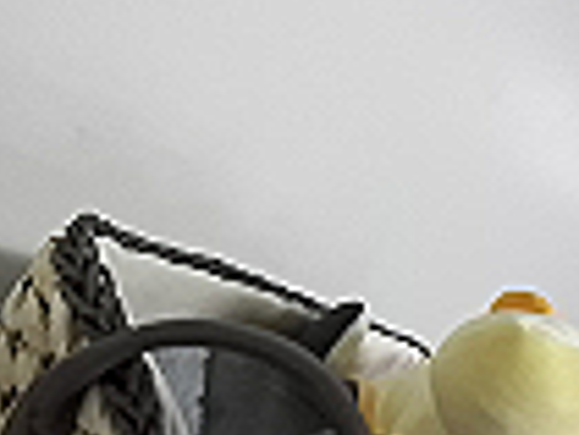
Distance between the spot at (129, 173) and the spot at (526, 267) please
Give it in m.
0.794

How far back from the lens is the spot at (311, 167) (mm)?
490

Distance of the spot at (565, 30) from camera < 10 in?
No.

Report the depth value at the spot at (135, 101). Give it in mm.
361

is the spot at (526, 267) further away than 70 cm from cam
Yes.

